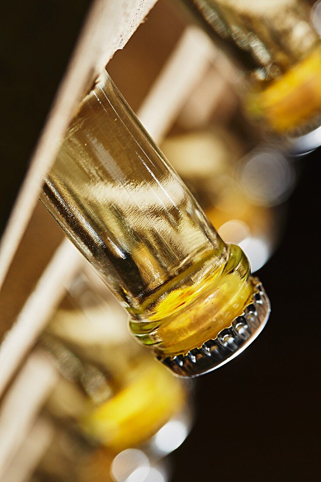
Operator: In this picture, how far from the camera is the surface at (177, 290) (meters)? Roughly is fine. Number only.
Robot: 0.19
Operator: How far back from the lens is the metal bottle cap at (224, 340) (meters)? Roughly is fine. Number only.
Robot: 0.20
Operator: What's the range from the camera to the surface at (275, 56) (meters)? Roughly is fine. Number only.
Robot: 0.24
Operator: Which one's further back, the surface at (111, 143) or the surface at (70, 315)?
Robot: surface at (70, 315)
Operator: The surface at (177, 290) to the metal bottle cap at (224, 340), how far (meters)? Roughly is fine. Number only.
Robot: 0.02
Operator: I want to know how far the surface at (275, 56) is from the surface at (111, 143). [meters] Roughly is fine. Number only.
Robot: 0.08
